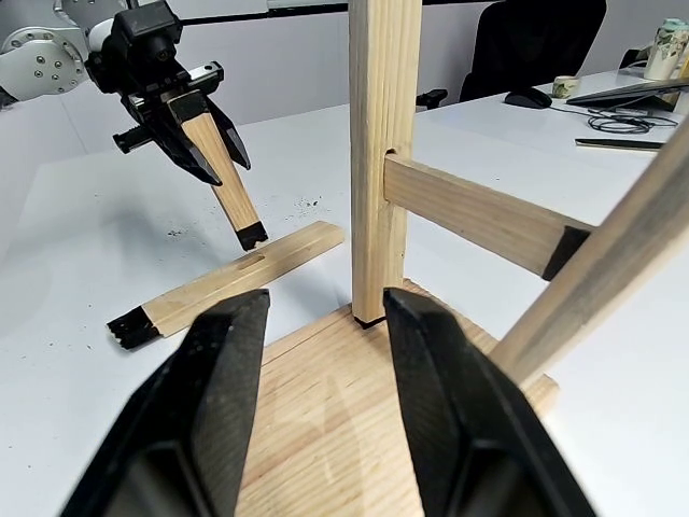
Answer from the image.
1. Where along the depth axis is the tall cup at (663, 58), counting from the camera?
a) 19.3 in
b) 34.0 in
b) 34.0 in
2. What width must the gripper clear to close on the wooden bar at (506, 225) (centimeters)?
2.5 cm
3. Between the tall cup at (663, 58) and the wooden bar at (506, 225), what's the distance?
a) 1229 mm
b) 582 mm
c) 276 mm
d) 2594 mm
a) 1229 mm
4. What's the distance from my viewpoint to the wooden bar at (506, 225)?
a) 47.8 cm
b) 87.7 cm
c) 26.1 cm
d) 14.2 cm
d) 14.2 cm
